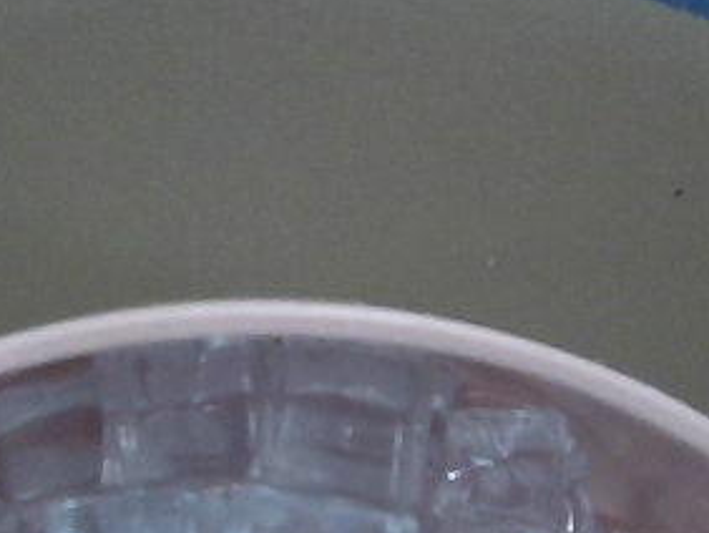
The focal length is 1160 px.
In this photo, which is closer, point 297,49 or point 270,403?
point 270,403

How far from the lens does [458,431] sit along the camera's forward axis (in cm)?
18.0

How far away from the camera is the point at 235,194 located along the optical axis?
0.720 ft

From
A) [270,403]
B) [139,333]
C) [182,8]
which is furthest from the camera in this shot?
[182,8]

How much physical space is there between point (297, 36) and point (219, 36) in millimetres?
15

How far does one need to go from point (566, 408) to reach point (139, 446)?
0.063 metres

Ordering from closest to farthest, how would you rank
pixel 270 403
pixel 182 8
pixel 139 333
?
pixel 139 333
pixel 270 403
pixel 182 8

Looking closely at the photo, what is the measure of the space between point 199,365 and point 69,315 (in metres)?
0.065

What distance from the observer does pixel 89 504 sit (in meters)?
0.166

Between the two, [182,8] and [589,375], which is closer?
[589,375]

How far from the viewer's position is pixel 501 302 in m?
0.229

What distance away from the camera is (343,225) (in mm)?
223

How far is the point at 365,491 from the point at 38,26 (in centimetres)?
10.6

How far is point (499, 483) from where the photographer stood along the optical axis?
18.4cm

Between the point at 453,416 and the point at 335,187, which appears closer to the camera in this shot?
the point at 453,416

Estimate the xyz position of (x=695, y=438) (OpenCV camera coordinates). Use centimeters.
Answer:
(3.8, 1.9, 13.5)

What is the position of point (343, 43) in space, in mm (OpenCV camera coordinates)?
(-2, -42, 216)

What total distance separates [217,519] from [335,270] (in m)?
0.070

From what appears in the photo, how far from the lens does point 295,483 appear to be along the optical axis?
0.166 meters

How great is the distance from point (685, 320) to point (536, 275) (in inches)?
1.22

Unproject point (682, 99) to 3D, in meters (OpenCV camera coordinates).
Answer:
(0.062, -0.032, 0.225)

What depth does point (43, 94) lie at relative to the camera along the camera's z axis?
0.697 ft

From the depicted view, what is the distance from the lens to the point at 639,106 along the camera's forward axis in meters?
0.225
